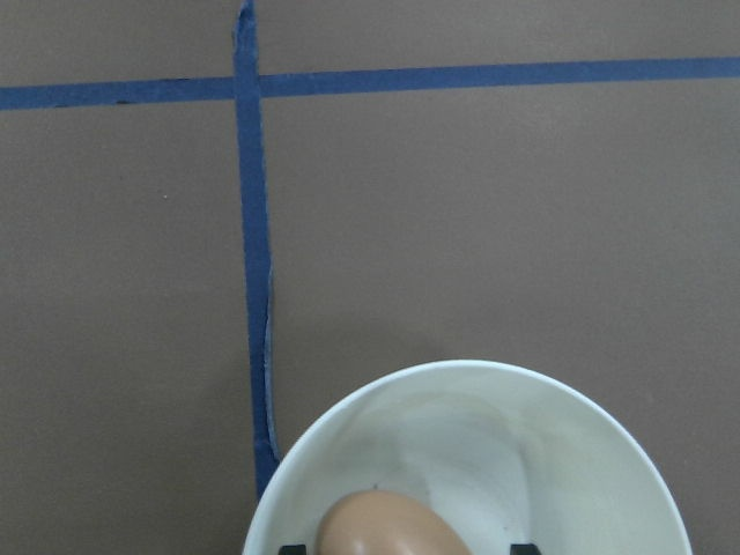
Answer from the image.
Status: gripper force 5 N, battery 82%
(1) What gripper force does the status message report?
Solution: 5 N
(2) Distance from camera: which is greater, point (332, 464) or point (649, 75)? Answer in a sentence.
Solution: From the camera's viewpoint, the farther of point (332, 464) and point (649, 75) is point (649, 75).
(3) Roughly how much farther back than the egg located at (386, 527) is point (475, 263)? Answer in a sentence.
Solution: Along the viewing axis, point (475, 263) lies beyond the egg located at (386, 527) by 0.044 m.
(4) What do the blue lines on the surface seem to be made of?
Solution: They look like strips of tape.
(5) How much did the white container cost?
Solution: I can't tell its price from a photo.
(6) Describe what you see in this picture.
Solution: A round white container holding a smooth, light brown, rounded object sits on a grey-brown surface crossed by blue lines.
